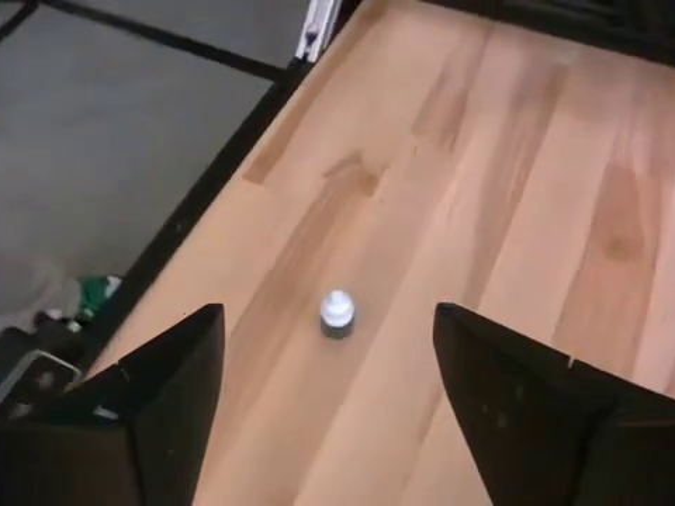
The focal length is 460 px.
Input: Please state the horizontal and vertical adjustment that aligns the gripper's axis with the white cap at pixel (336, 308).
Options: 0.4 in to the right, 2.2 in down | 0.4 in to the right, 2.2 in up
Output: 0.4 in to the right, 2.2 in down
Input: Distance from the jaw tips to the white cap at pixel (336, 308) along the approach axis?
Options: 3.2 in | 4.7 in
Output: 4.7 in
